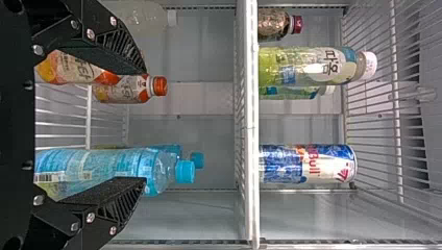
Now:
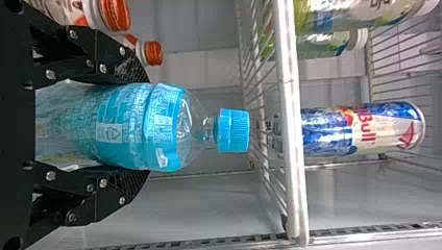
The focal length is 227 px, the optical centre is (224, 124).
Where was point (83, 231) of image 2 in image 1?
hidden
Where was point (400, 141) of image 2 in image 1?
[338, 175]
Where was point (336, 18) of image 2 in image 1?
[298, 78]
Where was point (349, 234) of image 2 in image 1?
[295, 244]
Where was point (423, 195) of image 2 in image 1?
[367, 220]
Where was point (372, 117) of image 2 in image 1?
[318, 155]
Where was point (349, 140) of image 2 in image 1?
[300, 171]
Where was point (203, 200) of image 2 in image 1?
[190, 211]
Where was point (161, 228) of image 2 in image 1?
[152, 230]
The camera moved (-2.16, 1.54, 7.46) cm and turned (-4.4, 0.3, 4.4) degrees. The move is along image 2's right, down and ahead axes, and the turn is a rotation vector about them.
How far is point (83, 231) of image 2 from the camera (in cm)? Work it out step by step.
Match in image 1: hidden, so can't triangulate
Depth ≈ 26.2 cm
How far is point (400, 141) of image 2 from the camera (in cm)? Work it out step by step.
Match in image 1: (338, 175)
Lens distortion: small
Corrected for the turn = (338, 175) rotated by (4.4, -0.3, -4.4) degrees = (338, 148)
Parallax in x = 338 - 400 = -62 px
Pixels from centre = 338 - 224 = 114 px
Depth = (focal length × move right - pixels from centre × move ahead) / parallax = (227 × (-2.16) - 114 × 7.46) / (-62) = (-490.32 - 850.44) / (-62) = -1340.76 / (-62) = 21.6 cm
